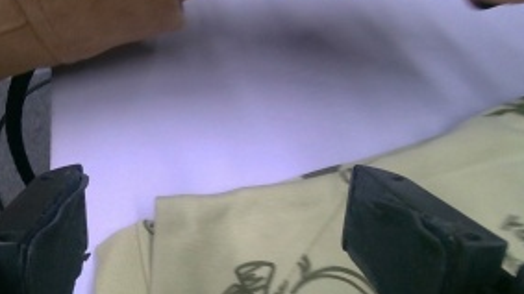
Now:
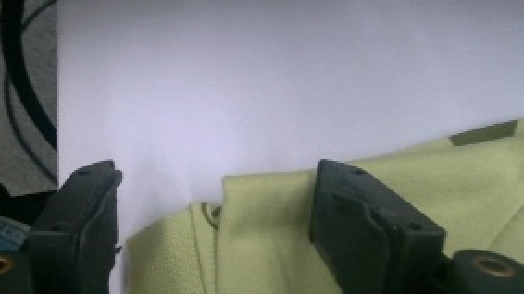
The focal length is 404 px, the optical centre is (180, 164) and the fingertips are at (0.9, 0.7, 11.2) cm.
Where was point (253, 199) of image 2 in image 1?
[179, 214]
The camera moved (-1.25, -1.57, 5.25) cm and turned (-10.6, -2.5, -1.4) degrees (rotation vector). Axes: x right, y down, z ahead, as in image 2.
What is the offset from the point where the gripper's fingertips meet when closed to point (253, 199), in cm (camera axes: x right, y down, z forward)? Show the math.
Match in image 1: (179, 214)
Lens distortion: small
With the camera's turn undone = (179, 214) rotated by (10.6, 2.5, 1.4) degrees = (196, 139)
Parallax in y = 139 - 199 = -60 px
Pixels from centre = 139 - 164 = -25 px
Depth = (focal length · move down - pixels from centre · move ahead) / parallax = (404 · (-1.57) - (-25) · 5.25) / (-60) = (-634.28 - (-131.25)) / (-60) = -503.03 / (-60) = 8.4 cm
Right of the camera = (x - centre x) · depth / focal length = (253 - 180) · 8.4 / 404 = 1.5 cm
Down from the camera = (y - centre y) · depth / focal length = (199 - 164) · 8.4 / 404 = 0.7 cm
From the fingertips = (right, down, depth) - fingertips = (1.5, 0.7, 8.4) - (0.9, 0.7, 11.2) = (0.6, 0.0, -2.8) cm
Is that point where the fingertips would close? maybe
